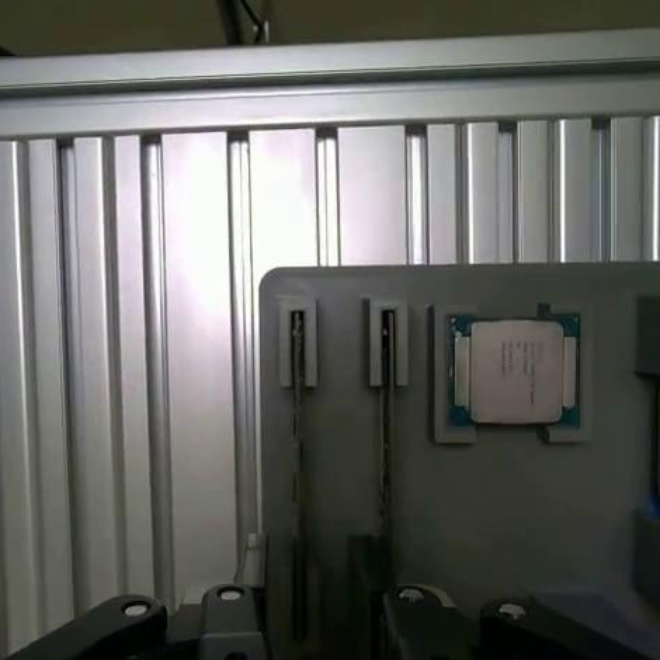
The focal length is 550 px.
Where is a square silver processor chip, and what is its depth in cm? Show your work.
Position in the image: (514, 354)
Edge pixels: (516, 320), (516, 423)
Apparent span = 423 - 320 = 103 px
Physical span ≈ 4.2 cm
Distance from the camera = focal length × physical span / apparent span = 550 × 4.2 / 103 = 22.4 cm
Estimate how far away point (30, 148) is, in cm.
25.5
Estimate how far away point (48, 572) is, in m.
0.261
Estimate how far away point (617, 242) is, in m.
0.241
